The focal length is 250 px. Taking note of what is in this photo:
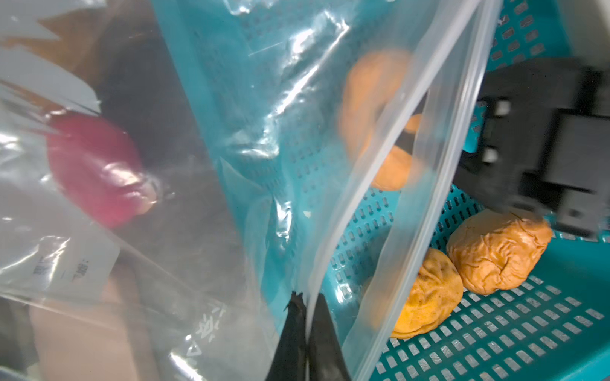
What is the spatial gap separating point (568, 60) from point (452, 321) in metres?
0.22

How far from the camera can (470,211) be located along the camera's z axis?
0.893 feet

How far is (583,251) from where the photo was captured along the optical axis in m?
0.23

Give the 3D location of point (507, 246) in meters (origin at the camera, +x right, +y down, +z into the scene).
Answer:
(0.182, 0.046, 0.229)

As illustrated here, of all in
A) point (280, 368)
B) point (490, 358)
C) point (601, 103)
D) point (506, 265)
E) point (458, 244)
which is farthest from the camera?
point (458, 244)

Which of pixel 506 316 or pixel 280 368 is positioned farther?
pixel 506 316

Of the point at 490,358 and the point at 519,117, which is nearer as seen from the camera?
the point at 519,117

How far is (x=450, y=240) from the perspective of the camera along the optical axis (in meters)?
0.27

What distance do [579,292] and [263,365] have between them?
285mm

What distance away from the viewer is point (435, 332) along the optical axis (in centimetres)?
24.1

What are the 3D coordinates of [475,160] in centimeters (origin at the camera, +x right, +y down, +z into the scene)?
(8.8, -1.5, 12.8)

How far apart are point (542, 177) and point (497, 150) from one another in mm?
20

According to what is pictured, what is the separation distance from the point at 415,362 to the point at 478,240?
0.12 meters

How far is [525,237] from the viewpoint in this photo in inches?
8.90

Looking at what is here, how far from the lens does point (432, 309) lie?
226 mm

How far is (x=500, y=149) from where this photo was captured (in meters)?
0.11

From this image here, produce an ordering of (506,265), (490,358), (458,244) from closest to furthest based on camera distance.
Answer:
(490,358)
(506,265)
(458,244)

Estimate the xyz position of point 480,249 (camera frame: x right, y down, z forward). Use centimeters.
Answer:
(16.3, 5.0, 23.7)

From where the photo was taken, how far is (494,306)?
0.24m

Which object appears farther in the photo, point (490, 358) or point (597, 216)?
point (490, 358)

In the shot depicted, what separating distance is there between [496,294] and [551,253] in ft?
0.23

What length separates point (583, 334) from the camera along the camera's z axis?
19.8 centimetres
